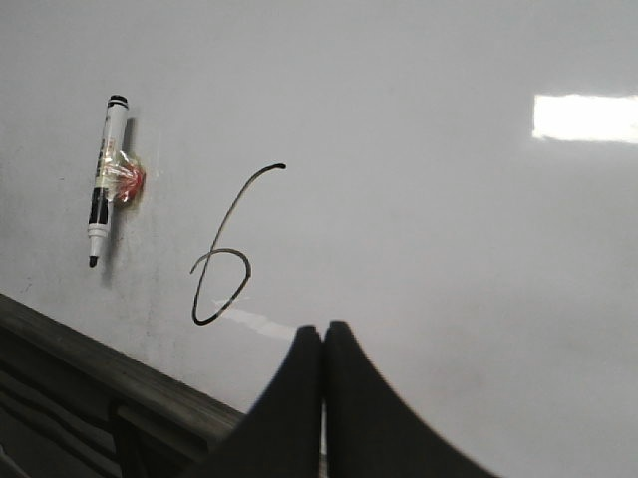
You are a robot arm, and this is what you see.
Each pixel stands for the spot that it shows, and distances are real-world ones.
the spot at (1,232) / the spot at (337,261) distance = 36.1 centimetres.
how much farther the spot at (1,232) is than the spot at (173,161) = 8.9 centimetres.
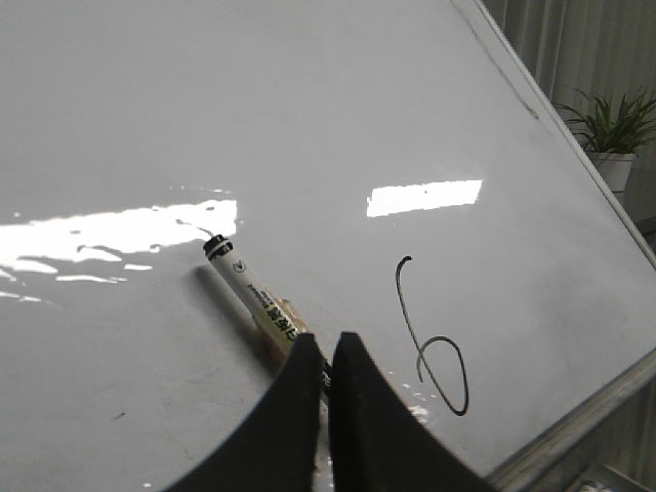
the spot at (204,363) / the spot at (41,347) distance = 7.3 centimetres.
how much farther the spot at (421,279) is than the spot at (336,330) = 6.0 centimetres.
